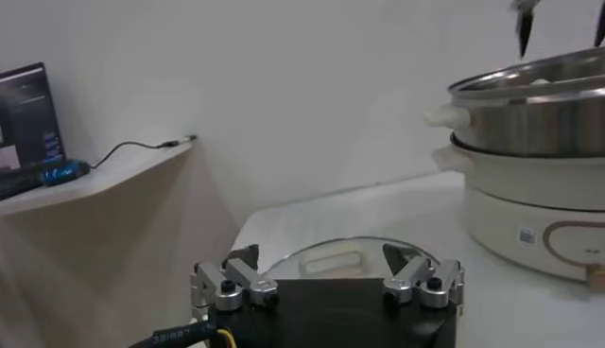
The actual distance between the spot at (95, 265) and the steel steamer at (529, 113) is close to 1.102m.
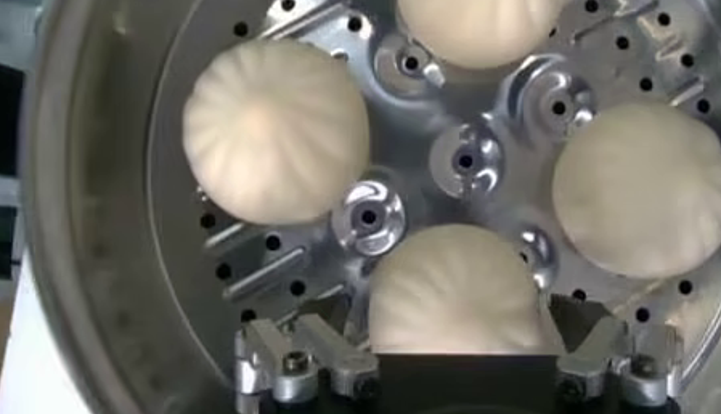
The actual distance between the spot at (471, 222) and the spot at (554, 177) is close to 0.044m.
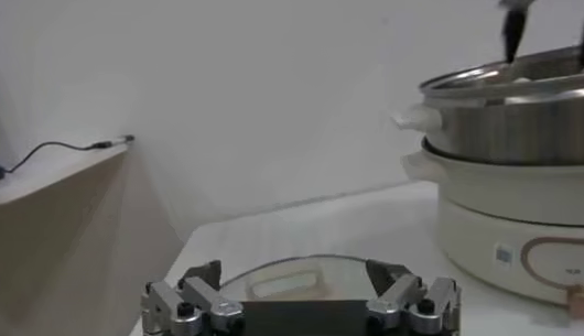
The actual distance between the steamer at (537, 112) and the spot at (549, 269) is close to 0.146m.
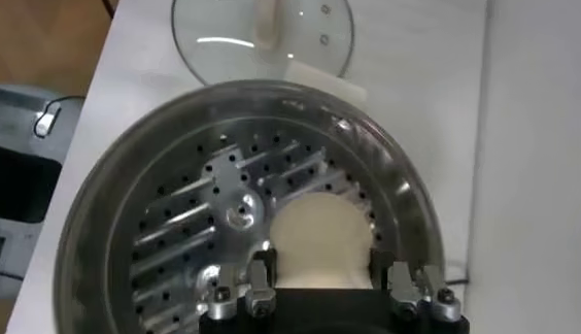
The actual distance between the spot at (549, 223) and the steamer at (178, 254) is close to 0.430m.
